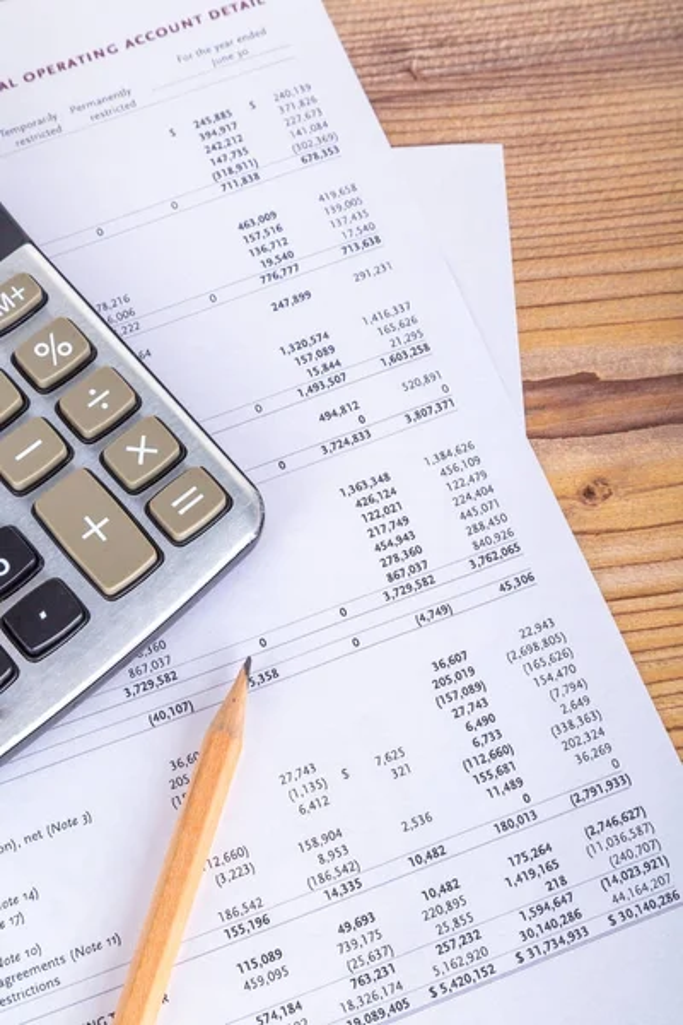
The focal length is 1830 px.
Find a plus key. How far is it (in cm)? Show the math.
Position in the image: (96, 533)
Endpoints: (55, 484), (139, 581)
Apparent size = √((139 − 55)² + (581 − 484)²) = 128 px
Actual size ≈ 2.2 cm
Depth = focal length × actual size ÷ apparent size = 1830 × 2.2 ÷ 128 = 31.5 cm
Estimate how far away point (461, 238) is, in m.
0.36
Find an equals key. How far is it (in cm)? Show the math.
Position in the image: (188, 504)
Endpoints: (161, 527), (217, 484)
Apparent size = √((217 − 161)² + (527 − 484)²) = 71 px
Actual size ≈ 1.2 cm
Depth = focal length × actual size ÷ apparent size = 1830 × 1.2 ÷ 71 = 30.9 cm
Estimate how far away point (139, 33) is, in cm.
37.6
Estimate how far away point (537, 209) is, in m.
0.36
